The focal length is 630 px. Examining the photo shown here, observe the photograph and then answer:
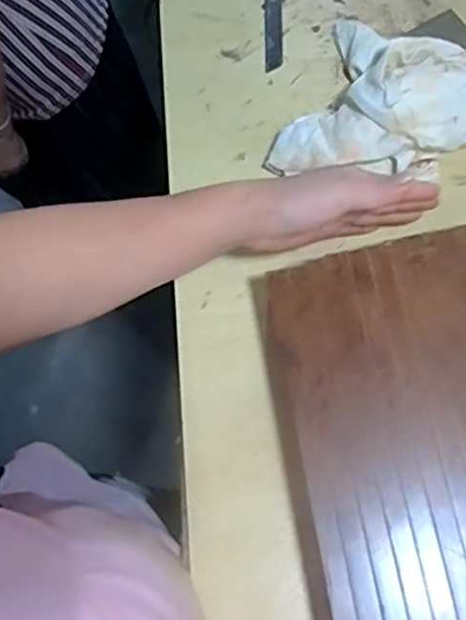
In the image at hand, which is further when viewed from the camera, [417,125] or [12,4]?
[12,4]

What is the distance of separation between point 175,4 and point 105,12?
0.258 m

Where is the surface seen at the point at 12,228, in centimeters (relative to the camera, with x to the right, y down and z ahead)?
(-11.9, -4.5, 36.4)

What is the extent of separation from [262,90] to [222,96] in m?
0.038

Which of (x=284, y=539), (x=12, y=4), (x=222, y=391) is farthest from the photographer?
(x=12, y=4)

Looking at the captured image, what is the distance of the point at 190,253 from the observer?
43.1cm

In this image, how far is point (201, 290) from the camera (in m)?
0.551

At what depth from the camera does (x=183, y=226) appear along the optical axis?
41.8cm

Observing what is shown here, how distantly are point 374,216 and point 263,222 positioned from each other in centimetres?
12.0

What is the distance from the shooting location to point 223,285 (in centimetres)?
55.0

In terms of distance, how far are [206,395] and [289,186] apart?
0.189 meters

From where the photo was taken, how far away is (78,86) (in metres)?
0.870

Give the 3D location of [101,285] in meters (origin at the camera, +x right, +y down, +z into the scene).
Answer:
(-0.079, -0.016, 0.401)

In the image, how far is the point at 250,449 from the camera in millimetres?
506

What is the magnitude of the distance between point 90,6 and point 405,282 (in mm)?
609

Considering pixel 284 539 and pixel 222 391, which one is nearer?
pixel 284 539

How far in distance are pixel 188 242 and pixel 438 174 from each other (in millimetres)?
266

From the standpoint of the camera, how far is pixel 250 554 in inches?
18.75

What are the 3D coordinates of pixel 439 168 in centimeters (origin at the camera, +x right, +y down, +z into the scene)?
(19.0, -13.0, 55.9)

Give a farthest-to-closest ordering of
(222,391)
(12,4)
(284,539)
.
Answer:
(12,4) → (222,391) → (284,539)

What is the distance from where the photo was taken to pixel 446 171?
1.833 ft

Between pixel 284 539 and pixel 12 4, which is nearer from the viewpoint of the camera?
pixel 284 539

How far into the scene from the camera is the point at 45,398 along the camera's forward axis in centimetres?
150.5
